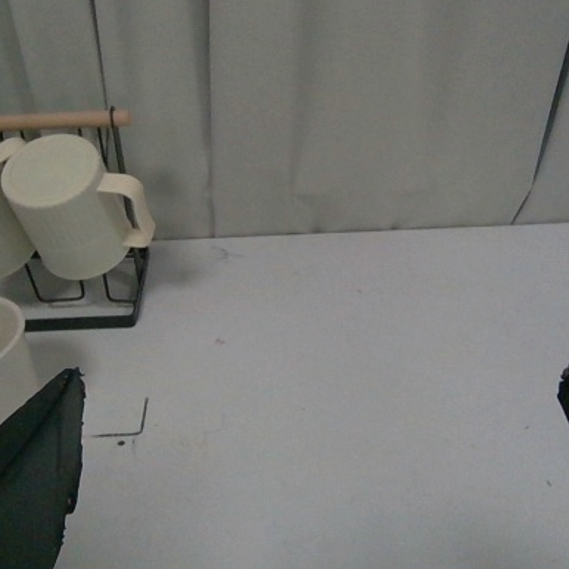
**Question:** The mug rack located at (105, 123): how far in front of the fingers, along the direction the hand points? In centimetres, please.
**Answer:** 39.6 centimetres

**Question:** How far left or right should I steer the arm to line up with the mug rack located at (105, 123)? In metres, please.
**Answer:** left by 0.131 metres

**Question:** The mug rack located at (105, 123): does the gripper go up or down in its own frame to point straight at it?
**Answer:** down

